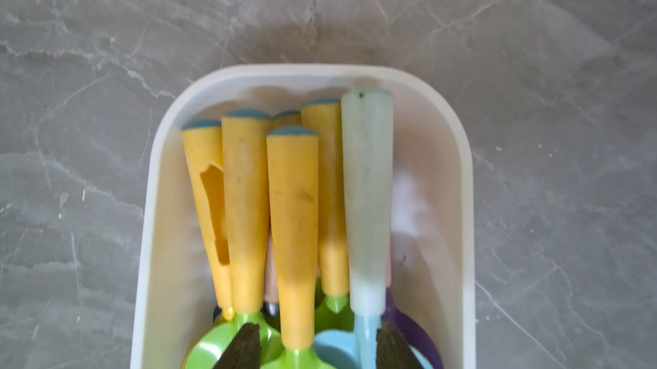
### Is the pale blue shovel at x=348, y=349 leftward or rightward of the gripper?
Right, as far as I can tell.

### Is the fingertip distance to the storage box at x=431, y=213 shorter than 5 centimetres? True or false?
False

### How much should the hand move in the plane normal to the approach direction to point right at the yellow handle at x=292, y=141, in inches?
It's 0.4 inches left and 1.7 inches up in the gripper's frame.

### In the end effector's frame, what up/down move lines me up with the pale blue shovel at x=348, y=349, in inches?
Move 2.2 inches down.

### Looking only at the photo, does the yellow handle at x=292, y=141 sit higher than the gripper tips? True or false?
True.

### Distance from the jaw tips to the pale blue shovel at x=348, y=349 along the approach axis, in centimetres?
Close to 3.4 centimetres.

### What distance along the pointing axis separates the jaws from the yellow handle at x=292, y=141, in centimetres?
Around 6.2 centimetres forward.

